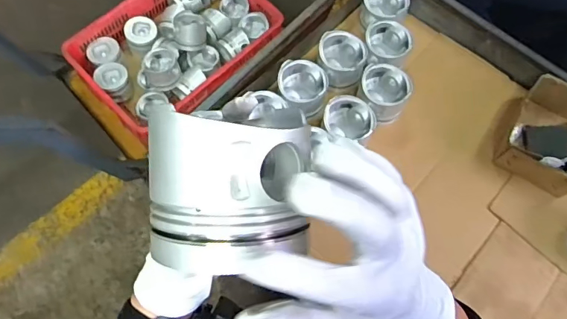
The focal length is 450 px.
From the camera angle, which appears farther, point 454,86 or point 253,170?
point 454,86

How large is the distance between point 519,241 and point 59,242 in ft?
4.273

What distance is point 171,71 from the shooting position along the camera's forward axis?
4.376ft

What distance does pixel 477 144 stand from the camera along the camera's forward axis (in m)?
0.982

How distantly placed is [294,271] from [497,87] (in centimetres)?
88.7

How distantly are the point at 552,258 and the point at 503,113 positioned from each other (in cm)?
30.0

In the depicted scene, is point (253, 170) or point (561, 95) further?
point (561, 95)

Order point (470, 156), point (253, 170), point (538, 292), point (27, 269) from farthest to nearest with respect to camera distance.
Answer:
point (27, 269) > point (470, 156) > point (538, 292) > point (253, 170)

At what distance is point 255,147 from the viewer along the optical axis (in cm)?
24.8

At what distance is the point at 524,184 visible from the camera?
2.991ft

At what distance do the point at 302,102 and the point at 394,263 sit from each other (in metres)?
0.655

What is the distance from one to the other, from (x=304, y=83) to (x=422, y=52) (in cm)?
30.6

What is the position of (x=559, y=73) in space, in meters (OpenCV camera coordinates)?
(0.597, -0.187, 0.975)

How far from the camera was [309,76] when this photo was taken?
37.20 inches

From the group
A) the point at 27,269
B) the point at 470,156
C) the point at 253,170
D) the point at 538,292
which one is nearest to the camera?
the point at 253,170

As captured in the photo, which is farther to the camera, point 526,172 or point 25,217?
point 25,217

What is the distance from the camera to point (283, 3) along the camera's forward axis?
2513 mm

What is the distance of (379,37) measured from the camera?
1.015 m

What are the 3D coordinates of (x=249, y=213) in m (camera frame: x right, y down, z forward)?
(-0.019, 0.030, 0.253)

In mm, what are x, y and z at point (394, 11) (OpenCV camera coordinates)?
(252, -336, 1013)

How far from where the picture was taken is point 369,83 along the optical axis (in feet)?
3.154

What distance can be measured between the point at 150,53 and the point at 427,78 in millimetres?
816

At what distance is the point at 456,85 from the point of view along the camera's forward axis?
3.342 feet
